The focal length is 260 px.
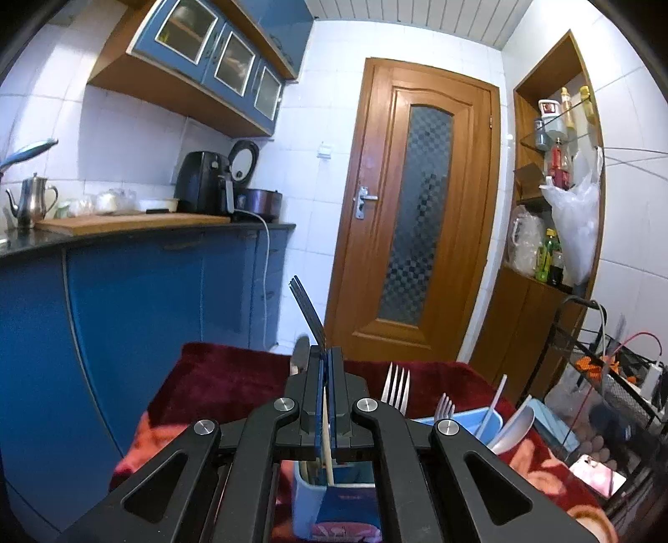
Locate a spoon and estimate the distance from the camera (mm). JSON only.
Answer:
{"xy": [515, 428], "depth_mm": 172}

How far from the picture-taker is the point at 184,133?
994 mm

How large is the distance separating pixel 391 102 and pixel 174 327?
151.8cm

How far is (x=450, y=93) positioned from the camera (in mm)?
1082

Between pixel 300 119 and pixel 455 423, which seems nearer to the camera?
pixel 455 423

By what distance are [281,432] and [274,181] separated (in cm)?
154.2

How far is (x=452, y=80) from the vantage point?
3.454 ft

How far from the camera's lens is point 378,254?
1.389 meters

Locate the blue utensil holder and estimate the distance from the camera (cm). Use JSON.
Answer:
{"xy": [311, 493], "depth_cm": 12.0}

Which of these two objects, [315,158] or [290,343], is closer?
[315,158]

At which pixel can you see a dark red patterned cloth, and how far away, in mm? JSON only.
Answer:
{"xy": [217, 375], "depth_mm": 354}

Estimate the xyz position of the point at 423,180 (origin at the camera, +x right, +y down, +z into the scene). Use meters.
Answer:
(0.520, -0.575, 1.255)

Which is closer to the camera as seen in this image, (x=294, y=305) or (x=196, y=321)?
(x=196, y=321)

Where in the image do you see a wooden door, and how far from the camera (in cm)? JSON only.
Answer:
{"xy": [413, 209], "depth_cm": 130.1}

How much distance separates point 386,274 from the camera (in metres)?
1.408

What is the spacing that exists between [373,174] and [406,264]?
523 mm

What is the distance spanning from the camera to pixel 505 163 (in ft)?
3.670

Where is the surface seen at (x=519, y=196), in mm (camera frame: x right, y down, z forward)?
(997, -466, 1013)

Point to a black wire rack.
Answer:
(605, 375)

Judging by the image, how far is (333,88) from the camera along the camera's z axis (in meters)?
1.224

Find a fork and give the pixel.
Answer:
(307, 311)

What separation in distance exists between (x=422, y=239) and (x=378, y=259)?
0.274m

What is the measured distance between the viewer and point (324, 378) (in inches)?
4.01
